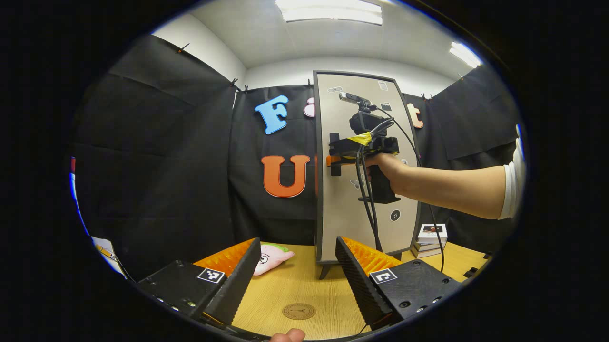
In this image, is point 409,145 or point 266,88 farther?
point 266,88

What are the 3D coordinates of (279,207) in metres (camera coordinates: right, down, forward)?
(-0.153, 0.255, 0.953)

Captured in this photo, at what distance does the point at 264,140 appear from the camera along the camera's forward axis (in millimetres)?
1016

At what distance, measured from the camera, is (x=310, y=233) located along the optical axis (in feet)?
3.003

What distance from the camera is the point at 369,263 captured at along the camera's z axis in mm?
89

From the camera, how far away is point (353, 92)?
1.635ft

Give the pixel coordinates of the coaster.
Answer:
[299, 311]

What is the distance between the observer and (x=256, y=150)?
1.004 meters

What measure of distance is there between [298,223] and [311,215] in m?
0.107

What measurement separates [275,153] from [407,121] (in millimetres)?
800

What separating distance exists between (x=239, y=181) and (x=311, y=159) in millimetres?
510

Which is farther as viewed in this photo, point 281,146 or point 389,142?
point 281,146

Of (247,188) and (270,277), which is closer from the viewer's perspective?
(270,277)

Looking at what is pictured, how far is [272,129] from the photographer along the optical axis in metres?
1.018

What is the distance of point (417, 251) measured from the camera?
47.9 cm

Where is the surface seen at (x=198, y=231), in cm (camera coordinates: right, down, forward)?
(-60.8, 38.9, 67.1)

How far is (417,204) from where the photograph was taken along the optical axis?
44.3 cm

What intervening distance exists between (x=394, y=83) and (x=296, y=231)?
3.620 feet
